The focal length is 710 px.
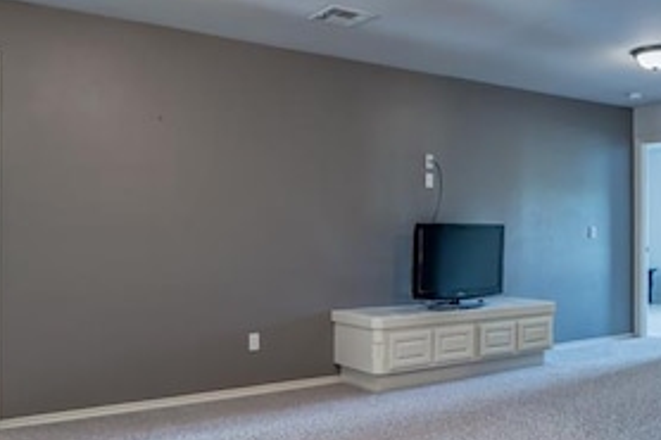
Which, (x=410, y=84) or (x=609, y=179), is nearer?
(x=410, y=84)

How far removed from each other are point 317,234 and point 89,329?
169 centimetres

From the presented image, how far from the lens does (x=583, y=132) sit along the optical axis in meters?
6.95

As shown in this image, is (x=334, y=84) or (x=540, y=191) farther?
(x=540, y=191)

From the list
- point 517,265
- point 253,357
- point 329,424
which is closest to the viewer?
point 329,424

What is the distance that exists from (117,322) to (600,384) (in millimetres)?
3351

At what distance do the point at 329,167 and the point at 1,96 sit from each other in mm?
2173

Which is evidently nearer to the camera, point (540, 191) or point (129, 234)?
point (129, 234)

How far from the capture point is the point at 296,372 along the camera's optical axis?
17.0 feet

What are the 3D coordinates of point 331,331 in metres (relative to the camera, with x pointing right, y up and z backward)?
(0.03, -0.84, -5.35)

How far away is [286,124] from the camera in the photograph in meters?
5.23

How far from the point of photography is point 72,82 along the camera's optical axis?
453 cm

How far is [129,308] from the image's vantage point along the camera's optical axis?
182 inches

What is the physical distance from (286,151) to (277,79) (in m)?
0.51

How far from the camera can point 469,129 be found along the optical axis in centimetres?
618

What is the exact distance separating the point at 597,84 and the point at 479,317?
8.24 ft

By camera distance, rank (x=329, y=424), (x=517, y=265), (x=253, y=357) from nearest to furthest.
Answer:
(x=329, y=424), (x=253, y=357), (x=517, y=265)

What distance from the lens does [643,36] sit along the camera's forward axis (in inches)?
183

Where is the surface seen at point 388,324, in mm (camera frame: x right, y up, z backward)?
(423, -734, -4927)

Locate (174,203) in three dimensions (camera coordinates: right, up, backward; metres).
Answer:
(-0.99, 0.10, -4.80)

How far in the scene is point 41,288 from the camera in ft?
14.4

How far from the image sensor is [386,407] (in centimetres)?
449

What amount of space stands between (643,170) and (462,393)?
386 cm
